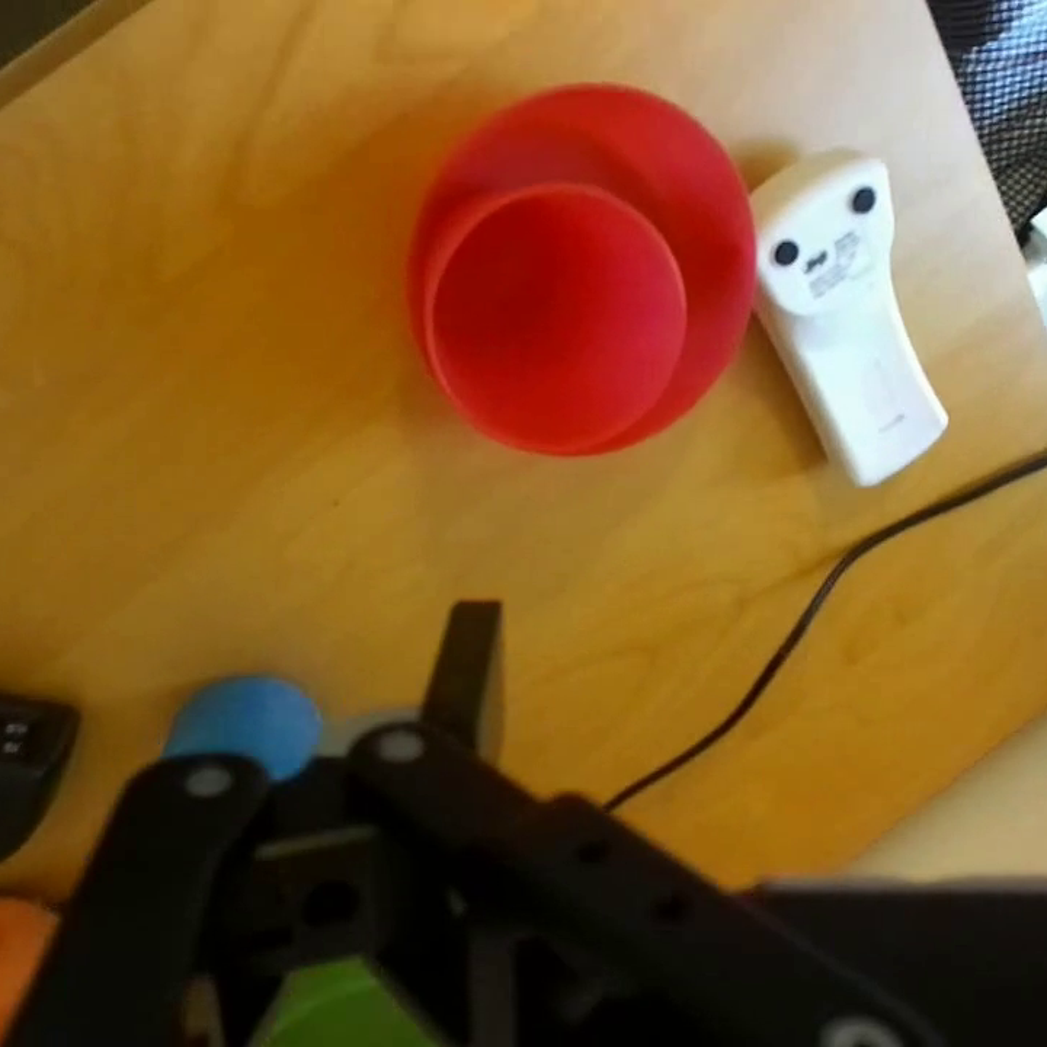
Estimate the camera's range to the white plastic handset at <828, 307>. (in millimetres) Leave out the unit.
385

Edge to edge, how wide is the white plastic handset at <828, 307>? (in millimetres) Leave out the unit.
51

